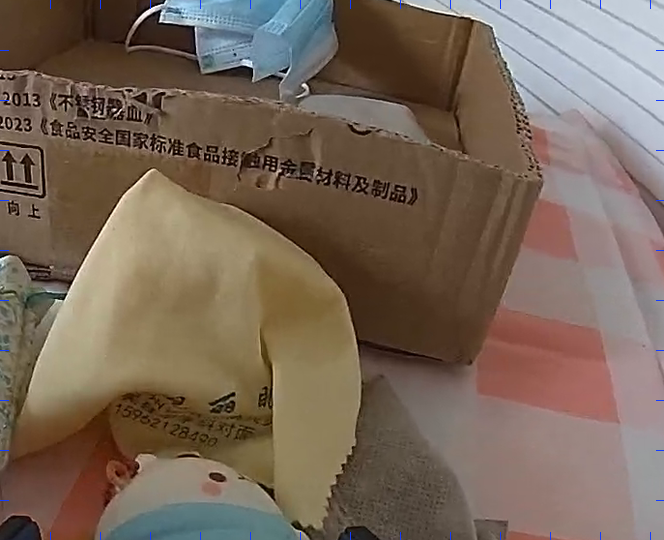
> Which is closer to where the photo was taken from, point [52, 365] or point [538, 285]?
point [52, 365]
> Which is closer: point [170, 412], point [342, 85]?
point [170, 412]
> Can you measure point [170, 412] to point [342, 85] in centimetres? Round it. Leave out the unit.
31
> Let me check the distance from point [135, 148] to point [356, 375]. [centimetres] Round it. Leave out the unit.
10
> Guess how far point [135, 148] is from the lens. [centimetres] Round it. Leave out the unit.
22
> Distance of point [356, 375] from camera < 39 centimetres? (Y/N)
Y
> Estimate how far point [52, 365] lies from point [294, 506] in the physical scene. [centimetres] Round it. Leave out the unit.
7
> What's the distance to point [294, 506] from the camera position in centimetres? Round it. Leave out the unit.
16
